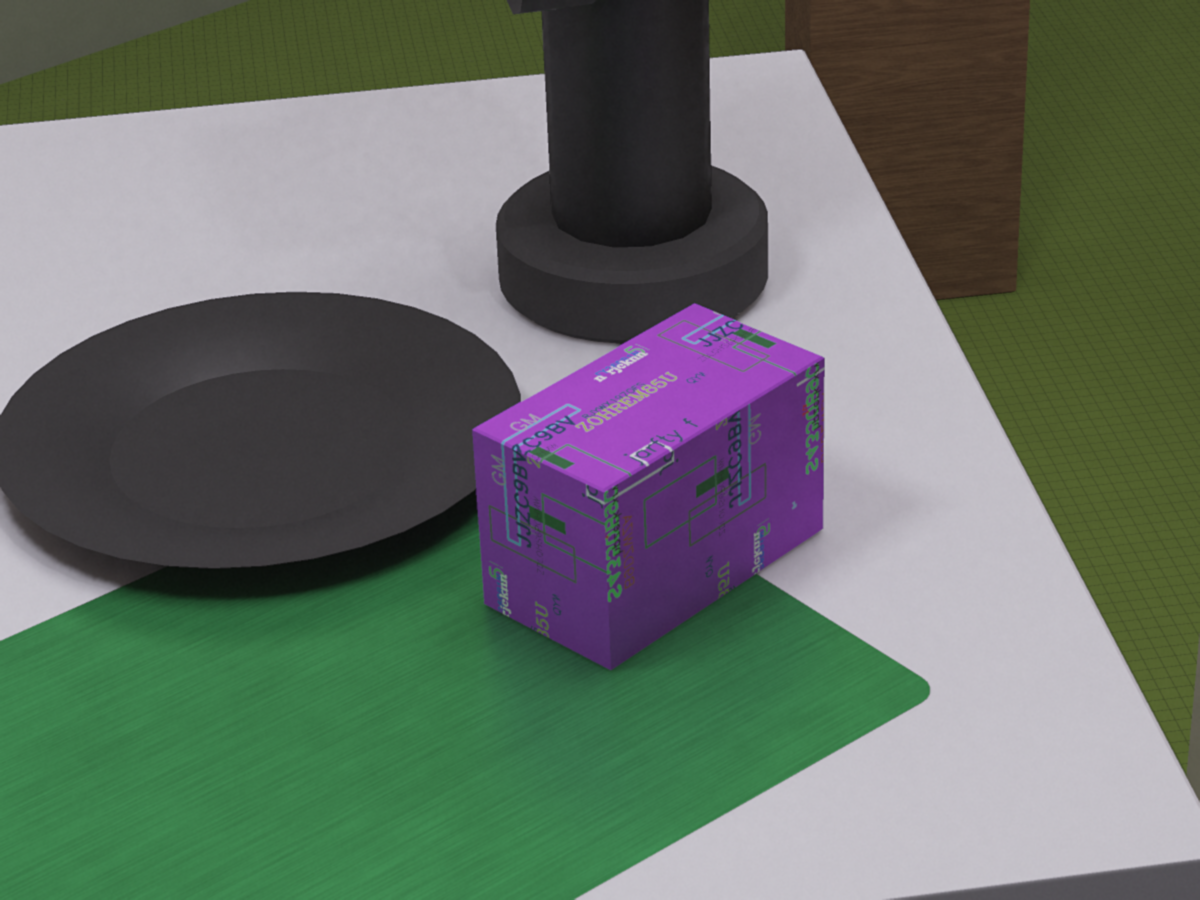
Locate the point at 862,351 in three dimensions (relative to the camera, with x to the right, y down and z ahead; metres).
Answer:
(0.111, -0.042, 1.205)

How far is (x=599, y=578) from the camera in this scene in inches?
39.32

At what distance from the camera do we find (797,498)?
3.505ft

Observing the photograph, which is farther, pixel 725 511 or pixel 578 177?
pixel 578 177

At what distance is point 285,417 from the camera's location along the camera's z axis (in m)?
1.17

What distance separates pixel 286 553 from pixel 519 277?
0.21 m

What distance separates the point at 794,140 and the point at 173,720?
0.51 meters

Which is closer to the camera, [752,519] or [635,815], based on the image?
[635,815]

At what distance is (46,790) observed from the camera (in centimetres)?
97.1

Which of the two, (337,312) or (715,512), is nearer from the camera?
(715,512)

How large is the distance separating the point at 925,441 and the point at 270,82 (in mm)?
2557

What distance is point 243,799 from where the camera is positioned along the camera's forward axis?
963 millimetres

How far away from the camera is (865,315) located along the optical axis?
123.1 cm

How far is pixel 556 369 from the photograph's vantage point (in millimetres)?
1201

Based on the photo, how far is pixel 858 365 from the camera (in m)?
1.20

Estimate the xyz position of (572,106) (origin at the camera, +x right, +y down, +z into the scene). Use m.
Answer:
(-0.011, -0.143, 1.192)

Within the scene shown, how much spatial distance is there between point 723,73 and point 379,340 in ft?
1.06
